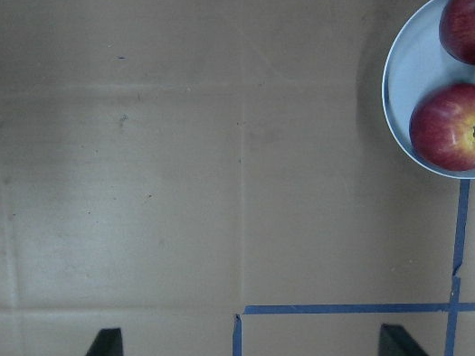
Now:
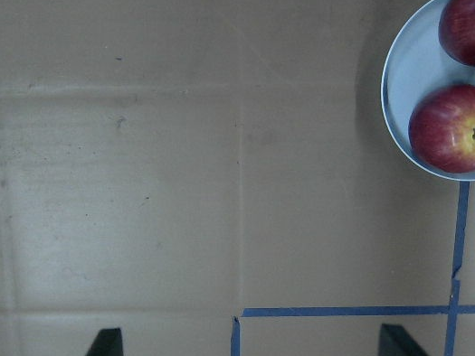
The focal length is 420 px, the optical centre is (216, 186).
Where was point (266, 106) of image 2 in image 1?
[268, 104]
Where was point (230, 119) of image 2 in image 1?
[232, 118]
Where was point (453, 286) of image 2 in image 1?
[454, 284]
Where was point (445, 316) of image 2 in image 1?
[446, 314]
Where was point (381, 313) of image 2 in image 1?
[382, 310]
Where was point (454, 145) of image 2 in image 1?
[455, 143]
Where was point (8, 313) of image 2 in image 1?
[11, 311]
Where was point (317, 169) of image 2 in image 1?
[318, 167]
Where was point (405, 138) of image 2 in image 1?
[406, 137]
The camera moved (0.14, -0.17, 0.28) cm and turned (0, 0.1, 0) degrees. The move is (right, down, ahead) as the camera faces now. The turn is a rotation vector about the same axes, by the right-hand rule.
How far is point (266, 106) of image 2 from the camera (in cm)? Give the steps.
Same point in image 1: (268, 104)
Lens distortion: small
Without the rotation = (268, 104) rotated by (0, -0.1, 0) degrees = (267, 104)
Disparity in y = 104 - 106 = -2 px, too small to triangulate
Depth ≈ 41.9 cm
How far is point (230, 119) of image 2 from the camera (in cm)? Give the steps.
Same point in image 1: (232, 118)
Lens distortion: small
Without the rotation = (232, 118) rotated by (0, -0.1, 0) degrees = (231, 118)
Disparity in x = 231 - 230 = 1 px, too small to triangulate
Depth ≈ 42.2 cm
